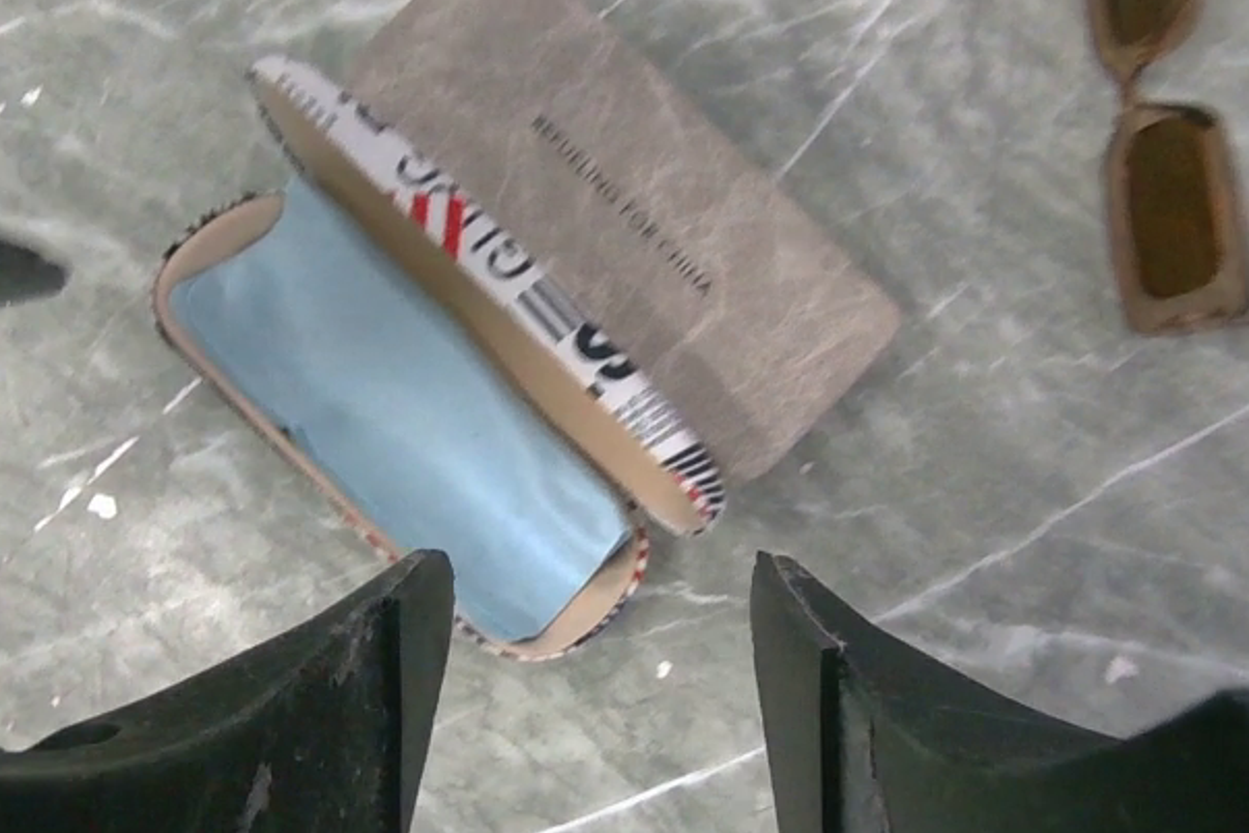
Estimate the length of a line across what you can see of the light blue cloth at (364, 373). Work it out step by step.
Real size ≈ 13.9 cm
Edges: (244, 254), (581, 588)
Size in the image = sqrt((581 - 244)^2 + (588 - 254)^2) = 474 px
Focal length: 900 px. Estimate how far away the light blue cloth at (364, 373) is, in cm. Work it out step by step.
Distance = focal length * real size / size in the image = 900 * 13.9 / 474 = 26.4 cm
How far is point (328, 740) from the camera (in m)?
0.090
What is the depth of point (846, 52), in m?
0.281
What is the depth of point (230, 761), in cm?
6.9
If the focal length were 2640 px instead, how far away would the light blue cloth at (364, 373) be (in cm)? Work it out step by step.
Distance = focal length * real size / size in the image = 2640 * 13.9 / 474 = 77.4 cm
